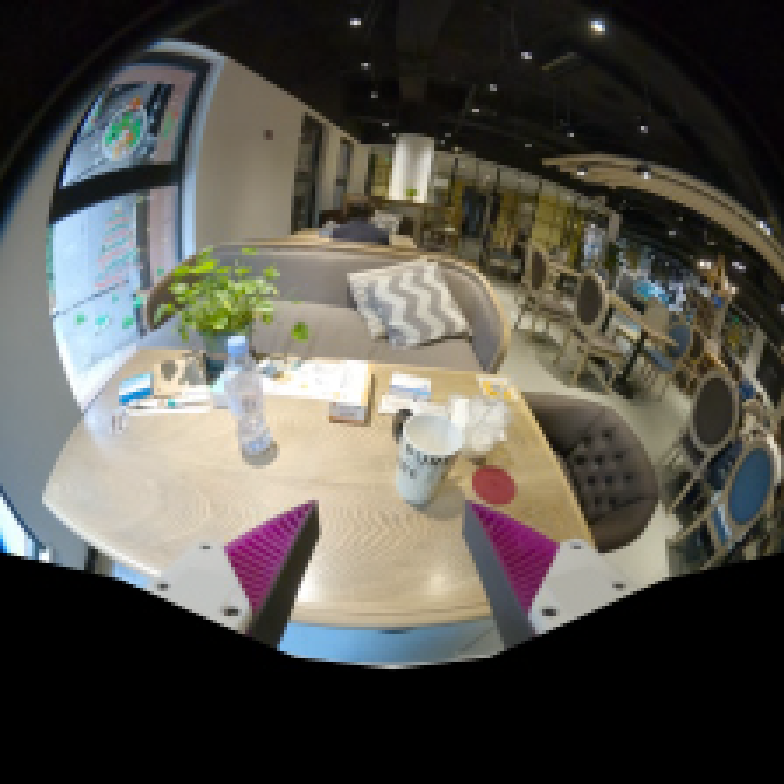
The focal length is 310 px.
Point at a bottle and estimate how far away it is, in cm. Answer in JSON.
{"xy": [243, 386], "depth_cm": 41.8}
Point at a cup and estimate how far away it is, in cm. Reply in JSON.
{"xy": [421, 453], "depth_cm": 40.6}
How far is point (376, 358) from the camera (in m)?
1.272
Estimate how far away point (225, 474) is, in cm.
46.0
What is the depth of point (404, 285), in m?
1.402
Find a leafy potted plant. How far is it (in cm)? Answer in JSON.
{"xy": [215, 299], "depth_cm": 57.9}
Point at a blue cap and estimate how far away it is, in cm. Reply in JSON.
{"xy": [239, 344], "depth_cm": 40.3}
